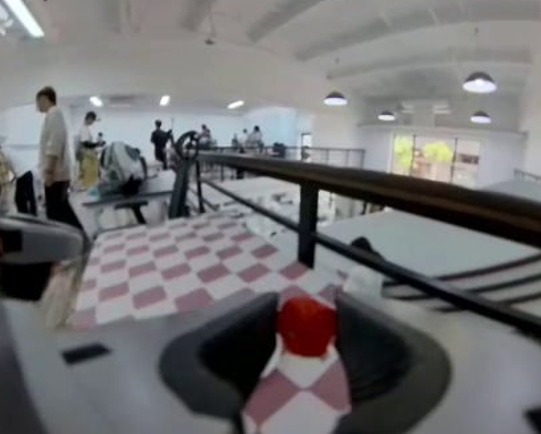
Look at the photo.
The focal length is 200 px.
Question: Farther one, the spot at pixel (123, 241) or the spot at pixel (389, 267)?
Answer: the spot at pixel (123, 241)

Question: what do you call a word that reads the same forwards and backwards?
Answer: it's called a palindrome, like "level".

Question: Which has the larger depth value, the point @ (307, 324) or the spot at pixel (348, 15)?
Answer: the spot at pixel (348, 15)

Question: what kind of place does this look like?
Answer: it looks like a big, bright indoor space with white walls, hanging lamps and people standing around in the background.

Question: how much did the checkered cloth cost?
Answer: can't tell its price from a photo

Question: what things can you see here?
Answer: a checkered cloth, a red object, gripper fingers, a railing, hanging lamps and some people

